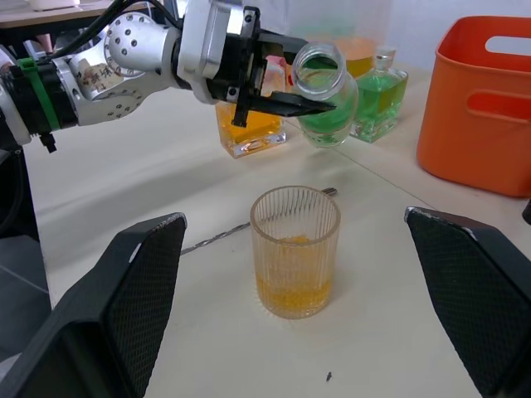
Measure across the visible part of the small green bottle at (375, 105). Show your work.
Actual span ~ 13.5 cm
Opposite edges: (367, 141), (390, 47)
Span in pixels = sqrt((390 - 367)**2 + (141 - 47)**2) = 97 px
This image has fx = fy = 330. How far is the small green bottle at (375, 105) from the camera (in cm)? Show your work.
Depth = focal length * actual span / span in pixels = 330 * 13.5 / 97 = 45.9 cm
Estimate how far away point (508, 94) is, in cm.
32.4
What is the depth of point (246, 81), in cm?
28.6
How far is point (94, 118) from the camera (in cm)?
31.6
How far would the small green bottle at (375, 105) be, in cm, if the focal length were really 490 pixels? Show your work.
Depth = focal length * actual span / span in pixels = 490 * 13.5 / 97 = 68.2 cm
